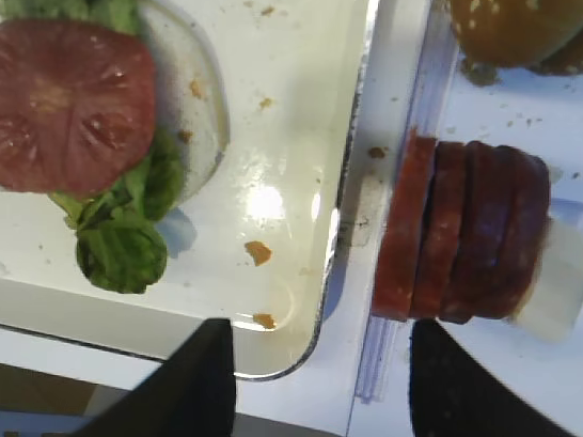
Query: Is the gripper pointing at the tray at (288, 36) tightly enough, meaning within 3 cm?
Result: no
Query: how far do I still have to push forward to be even with the tray at (288, 36)
A rough figure will do.
Result: 11 cm
